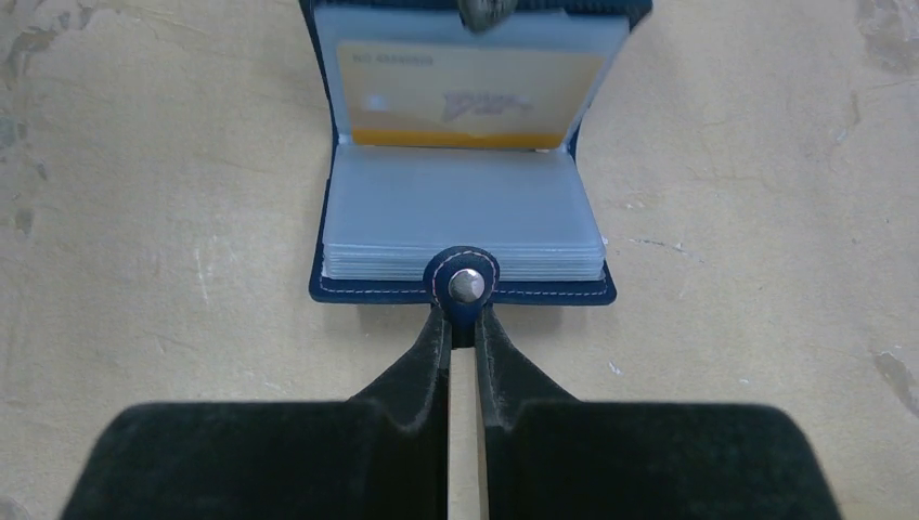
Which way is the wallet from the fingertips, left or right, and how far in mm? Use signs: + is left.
2

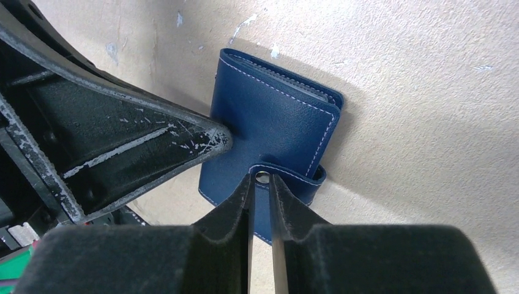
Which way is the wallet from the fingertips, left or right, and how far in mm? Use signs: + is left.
-9

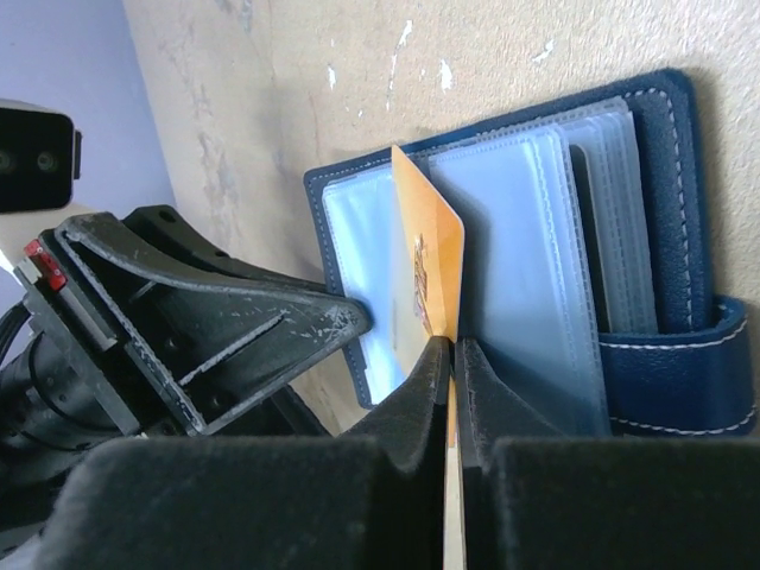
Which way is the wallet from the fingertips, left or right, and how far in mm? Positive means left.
-32

